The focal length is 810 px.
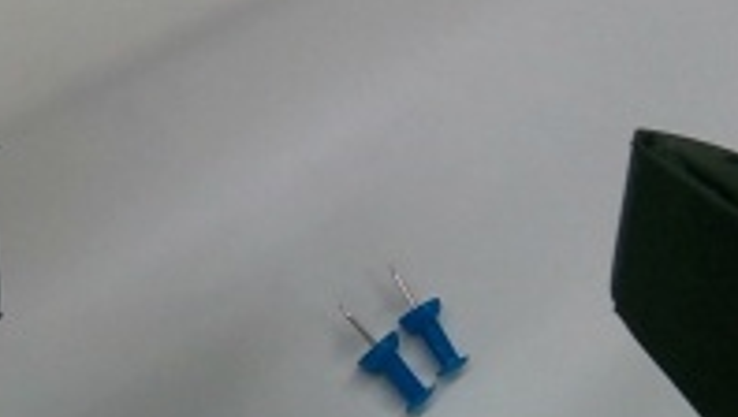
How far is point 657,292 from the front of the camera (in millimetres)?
97

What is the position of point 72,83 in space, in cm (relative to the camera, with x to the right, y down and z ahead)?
(-6.8, -2.8, 17.6)

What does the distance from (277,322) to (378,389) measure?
0.073 ft

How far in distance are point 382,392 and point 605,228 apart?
0.06 metres

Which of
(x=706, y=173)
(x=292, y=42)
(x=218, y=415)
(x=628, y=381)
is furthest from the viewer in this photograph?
(x=292, y=42)

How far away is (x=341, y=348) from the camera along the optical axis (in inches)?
6.27

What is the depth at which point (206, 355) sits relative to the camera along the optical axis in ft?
0.50

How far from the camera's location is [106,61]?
7.14 inches

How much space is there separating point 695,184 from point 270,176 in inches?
3.98

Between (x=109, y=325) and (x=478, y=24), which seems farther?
(x=478, y=24)

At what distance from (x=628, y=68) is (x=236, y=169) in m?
0.10

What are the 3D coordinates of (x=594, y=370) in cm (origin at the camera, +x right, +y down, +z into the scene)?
(4.2, 3.0, 16.8)

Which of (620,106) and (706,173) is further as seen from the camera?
(620,106)

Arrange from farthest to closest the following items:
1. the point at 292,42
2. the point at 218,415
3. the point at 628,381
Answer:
the point at 292,42
the point at 628,381
the point at 218,415

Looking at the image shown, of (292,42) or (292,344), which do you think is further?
(292,42)

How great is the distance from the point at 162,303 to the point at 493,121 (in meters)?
0.09

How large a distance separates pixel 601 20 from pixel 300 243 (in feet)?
0.34

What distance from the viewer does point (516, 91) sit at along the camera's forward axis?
0.658 feet

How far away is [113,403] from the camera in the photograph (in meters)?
0.14

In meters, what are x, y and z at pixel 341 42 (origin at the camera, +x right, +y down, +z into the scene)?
(-0.007, -0.041, 0.198)

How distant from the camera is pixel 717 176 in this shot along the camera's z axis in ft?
0.29

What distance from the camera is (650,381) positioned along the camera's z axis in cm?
17.0

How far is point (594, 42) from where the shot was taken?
214 mm
